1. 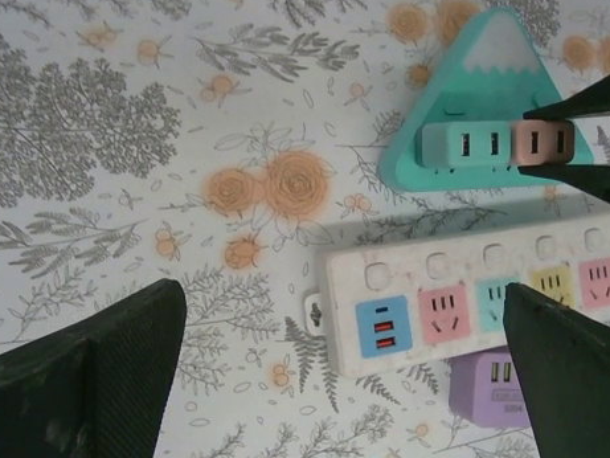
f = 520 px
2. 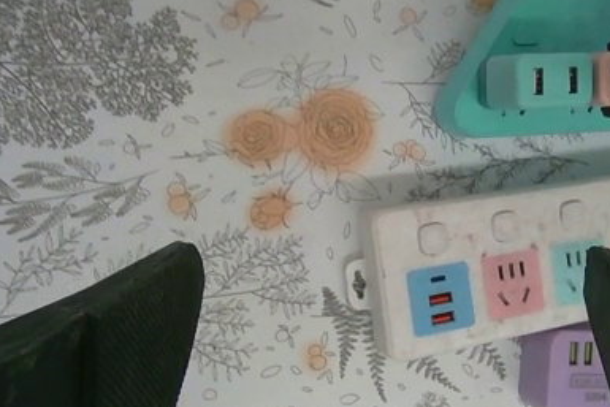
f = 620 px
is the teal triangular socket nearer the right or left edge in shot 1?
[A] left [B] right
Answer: B
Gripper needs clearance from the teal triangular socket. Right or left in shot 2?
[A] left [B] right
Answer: A
